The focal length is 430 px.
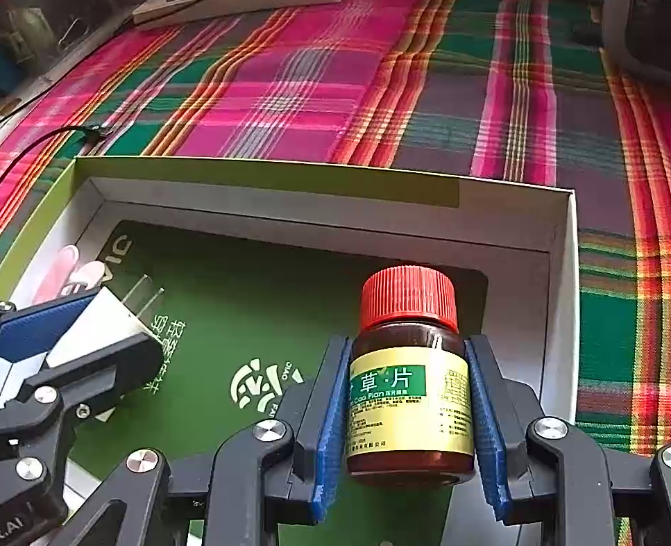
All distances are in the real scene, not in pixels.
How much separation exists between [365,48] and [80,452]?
0.913 feet

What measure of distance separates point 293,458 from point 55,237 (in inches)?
7.56

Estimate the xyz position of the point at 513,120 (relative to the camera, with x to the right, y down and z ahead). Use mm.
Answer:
(89, -77, 192)

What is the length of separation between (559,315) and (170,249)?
164 millimetres

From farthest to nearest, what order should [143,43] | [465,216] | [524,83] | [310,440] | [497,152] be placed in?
[143,43], [524,83], [497,152], [465,216], [310,440]

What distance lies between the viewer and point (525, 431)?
77 mm

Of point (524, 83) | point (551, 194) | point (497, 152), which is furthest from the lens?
point (524, 83)

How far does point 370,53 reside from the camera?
25.1cm

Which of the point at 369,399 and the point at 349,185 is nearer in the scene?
the point at 369,399

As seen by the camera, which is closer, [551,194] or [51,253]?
[551,194]

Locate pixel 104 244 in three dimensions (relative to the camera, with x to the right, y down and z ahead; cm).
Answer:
(-12.3, -1.2, 20.3)

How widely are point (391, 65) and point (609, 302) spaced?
0.187m

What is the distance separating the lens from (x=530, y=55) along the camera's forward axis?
0.736 feet

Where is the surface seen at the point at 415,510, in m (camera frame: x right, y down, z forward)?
(0.021, 0.072, 0.112)

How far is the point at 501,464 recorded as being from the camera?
7.1 cm

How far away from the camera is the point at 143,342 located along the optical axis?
0.438 feet

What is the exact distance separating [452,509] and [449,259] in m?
0.087

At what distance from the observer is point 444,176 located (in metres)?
0.132

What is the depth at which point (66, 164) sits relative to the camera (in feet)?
0.863

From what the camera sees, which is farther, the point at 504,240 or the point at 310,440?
the point at 504,240

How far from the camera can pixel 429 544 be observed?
0.347ft

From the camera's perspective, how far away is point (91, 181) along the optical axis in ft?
0.695

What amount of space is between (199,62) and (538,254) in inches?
11.21
